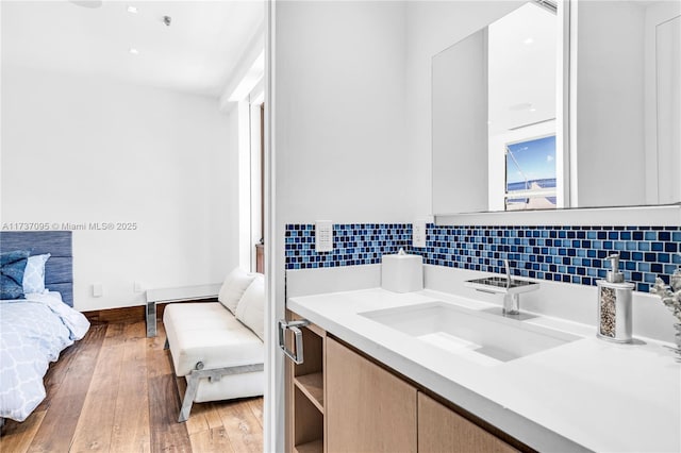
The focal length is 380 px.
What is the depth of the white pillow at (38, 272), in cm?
315.2
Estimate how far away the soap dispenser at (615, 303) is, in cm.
79.3
